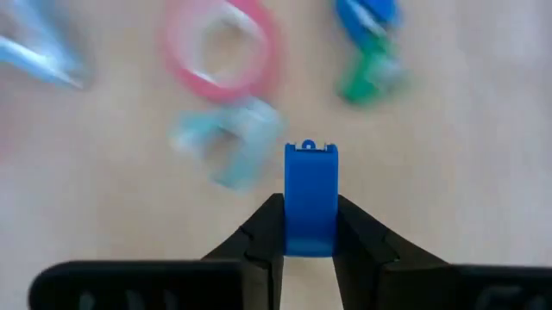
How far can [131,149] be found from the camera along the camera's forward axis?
0.623ft

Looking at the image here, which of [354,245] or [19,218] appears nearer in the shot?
[354,245]

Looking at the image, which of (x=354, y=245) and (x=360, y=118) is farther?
(x=360, y=118)

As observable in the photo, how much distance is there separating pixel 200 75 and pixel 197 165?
59 millimetres

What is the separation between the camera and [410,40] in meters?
0.18

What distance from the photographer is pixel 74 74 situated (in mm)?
178

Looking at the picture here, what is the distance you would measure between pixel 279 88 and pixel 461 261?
163mm

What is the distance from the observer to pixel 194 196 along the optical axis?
0.19 metres

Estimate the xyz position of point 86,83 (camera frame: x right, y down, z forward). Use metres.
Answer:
(-0.132, -0.052, 0.191)

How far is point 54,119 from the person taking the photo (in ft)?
0.63

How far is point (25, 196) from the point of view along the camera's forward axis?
19.6 centimetres

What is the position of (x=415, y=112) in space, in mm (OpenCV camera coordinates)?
(87, -29, 177)

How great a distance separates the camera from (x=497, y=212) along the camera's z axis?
177 mm

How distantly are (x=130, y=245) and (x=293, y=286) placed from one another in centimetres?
11.6

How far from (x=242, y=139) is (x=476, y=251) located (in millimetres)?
165

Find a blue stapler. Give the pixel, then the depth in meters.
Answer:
(311,194), 0.090 meters

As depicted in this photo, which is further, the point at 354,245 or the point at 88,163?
the point at 88,163

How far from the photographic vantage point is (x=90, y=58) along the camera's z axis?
19.0cm
